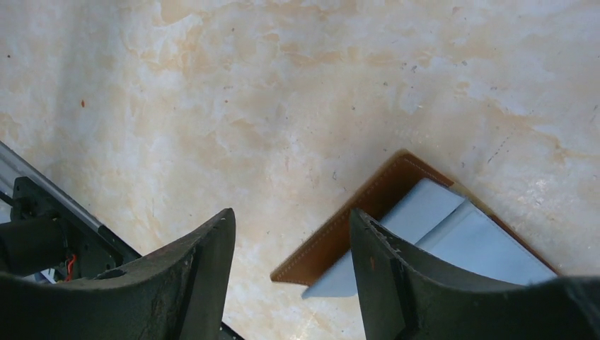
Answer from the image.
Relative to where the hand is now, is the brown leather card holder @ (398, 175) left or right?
Right.
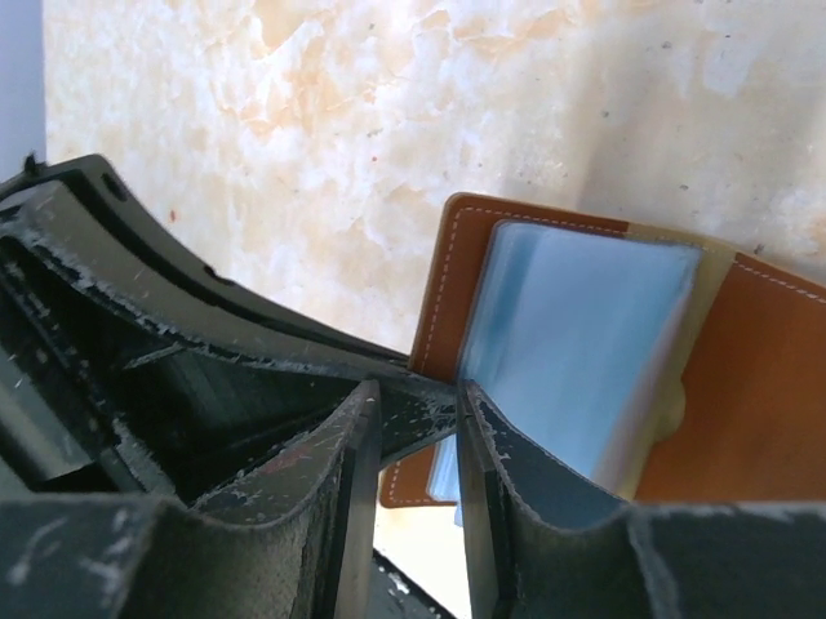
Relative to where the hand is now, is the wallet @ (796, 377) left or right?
Right.
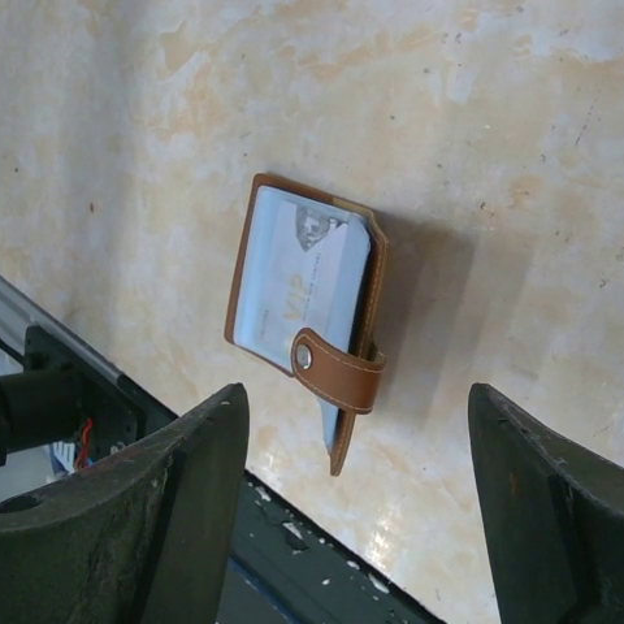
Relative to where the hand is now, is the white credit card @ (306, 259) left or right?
Left.
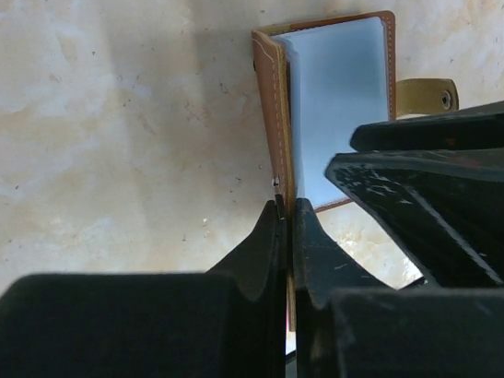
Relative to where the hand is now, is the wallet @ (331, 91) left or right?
Right.
